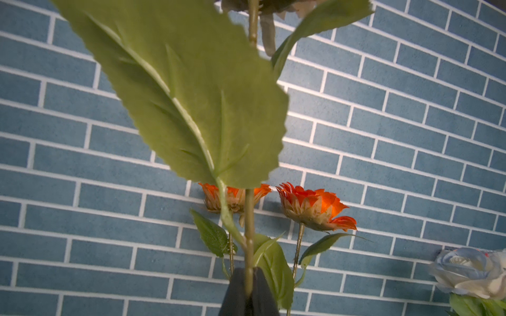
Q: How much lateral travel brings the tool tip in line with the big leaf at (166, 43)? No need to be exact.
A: Measured left/right from the fingertips, the big leaf at (166, 43) sits 1 inch left.
